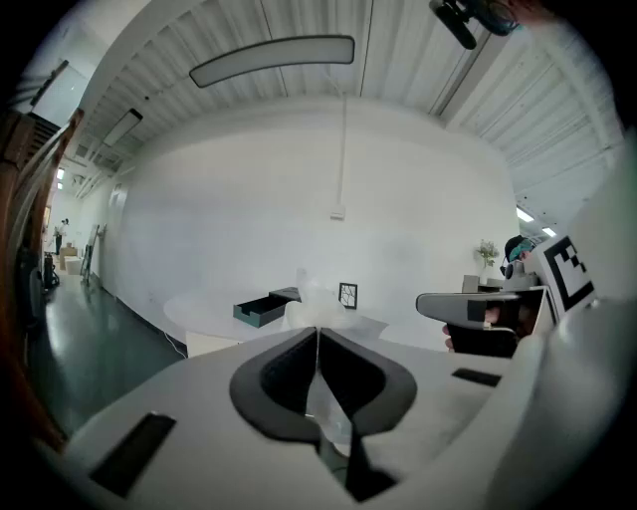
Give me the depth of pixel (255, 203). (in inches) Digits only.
37.8
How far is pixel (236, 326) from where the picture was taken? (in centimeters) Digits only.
47.8
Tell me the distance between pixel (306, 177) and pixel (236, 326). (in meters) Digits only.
0.943
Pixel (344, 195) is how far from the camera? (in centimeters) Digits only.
93.6
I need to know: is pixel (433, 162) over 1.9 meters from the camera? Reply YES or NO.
NO
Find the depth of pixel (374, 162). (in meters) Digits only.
0.940
